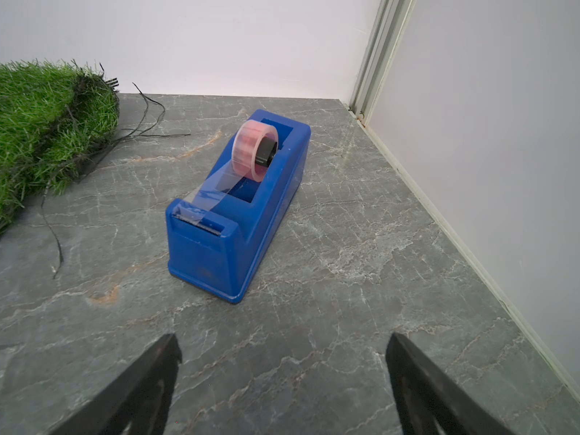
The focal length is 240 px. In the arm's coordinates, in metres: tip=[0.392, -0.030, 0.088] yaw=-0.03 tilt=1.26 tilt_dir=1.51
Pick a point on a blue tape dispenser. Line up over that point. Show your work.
Blue tape dispenser: at (236, 203)
Spot straight below the gripper: (269, 396)
Offset right in the image ≈ -0.031 m
Offset up in the image ≈ 0.095 m
Image right, in the arm's axes = (cos(yaw), sin(yaw)) = (cos(-0.03), sin(-0.03)) = (1.000, -0.030)
Image up, in the arm's axes = (-sin(yaw), cos(yaw)) = (0.030, 1.000)
Move = offset right × image right + offset up × image up = -0.031 × (1.000, -0.030) + 0.095 × (0.030, 1.000) = (-0.028, 0.096) m
Goal = tip + move = (0.392, -0.030) + (-0.028, 0.096) = (0.364, 0.066) m
Length of the move = √((-0.028)² + 0.096²) = 0.100 m
Lined up before moving (within 0.02 m)? 0.100 ≥ 0.02, so no
